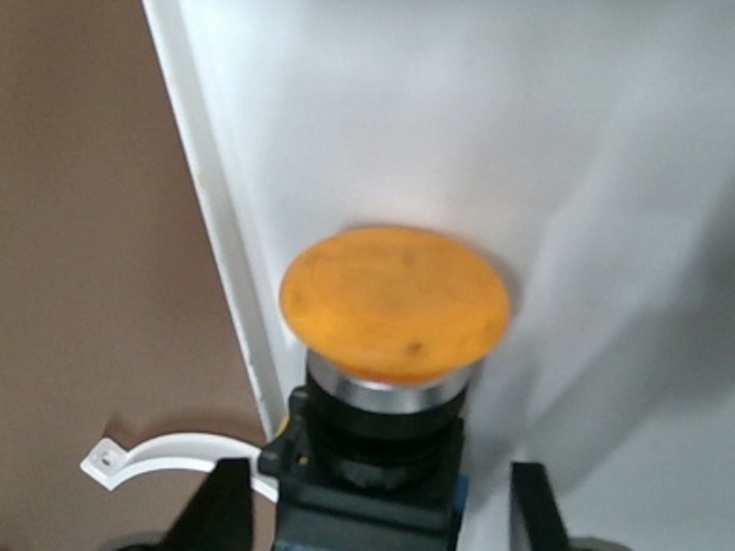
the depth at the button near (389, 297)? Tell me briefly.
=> Depth: 5 in.
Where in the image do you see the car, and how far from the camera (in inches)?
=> I can't find the car in this picture.
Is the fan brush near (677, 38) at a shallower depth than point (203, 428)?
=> I can't spot any fan brush.
